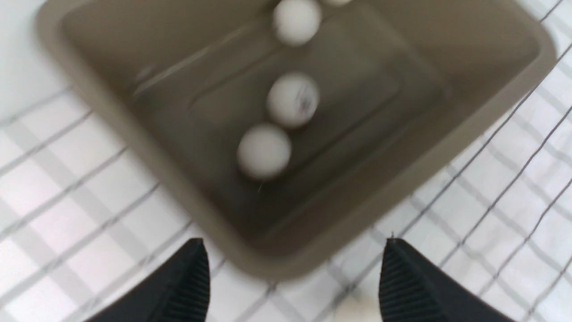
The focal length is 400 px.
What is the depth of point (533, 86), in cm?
28.1
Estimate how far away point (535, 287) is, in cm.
32.8
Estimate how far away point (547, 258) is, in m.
0.341
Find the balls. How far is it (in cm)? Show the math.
Location: (264, 151)
Endpoints: (240, 141), (287, 163)
Size in pixels = √((287 − 240)² + (163 − 141)²) = 52 px
Actual size ≈ 4.0 cm
Distance from the camera = focal length × actual size / size in pixels = 400 × 4.0 / 52 = 30.8 cm
